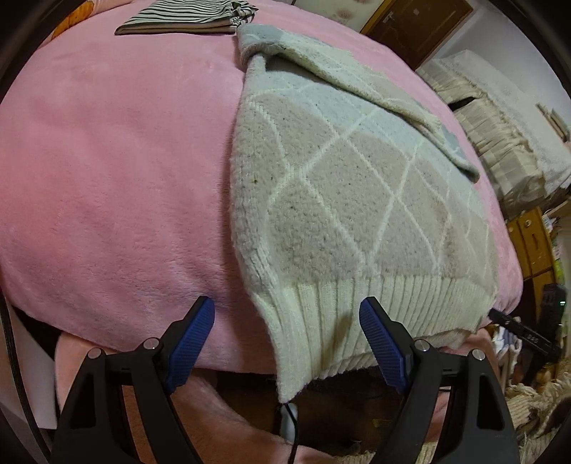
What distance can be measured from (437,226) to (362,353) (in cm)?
13.6

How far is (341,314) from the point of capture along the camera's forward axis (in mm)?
119

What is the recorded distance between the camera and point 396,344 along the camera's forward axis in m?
0.072

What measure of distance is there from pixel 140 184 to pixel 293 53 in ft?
0.676

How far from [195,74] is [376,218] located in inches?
7.95

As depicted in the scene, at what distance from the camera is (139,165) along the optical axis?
10.6 centimetres

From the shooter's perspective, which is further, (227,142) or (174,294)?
(227,142)

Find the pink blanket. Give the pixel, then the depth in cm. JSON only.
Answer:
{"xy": [118, 171], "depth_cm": 10.0}

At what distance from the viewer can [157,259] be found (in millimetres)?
98

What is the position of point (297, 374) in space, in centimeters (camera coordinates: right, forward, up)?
(0.7, 10.2, -7.0)

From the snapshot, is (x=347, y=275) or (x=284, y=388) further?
(x=347, y=275)

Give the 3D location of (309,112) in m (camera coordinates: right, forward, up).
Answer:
(0.021, 0.162, 0.110)

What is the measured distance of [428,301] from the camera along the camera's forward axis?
5.83 inches

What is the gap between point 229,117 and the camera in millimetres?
141

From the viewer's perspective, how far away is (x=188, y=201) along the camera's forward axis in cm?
11.2

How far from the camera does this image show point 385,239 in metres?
0.141

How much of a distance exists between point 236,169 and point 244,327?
85 millimetres

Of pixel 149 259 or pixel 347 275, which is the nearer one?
pixel 149 259

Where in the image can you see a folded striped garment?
(186, 18)
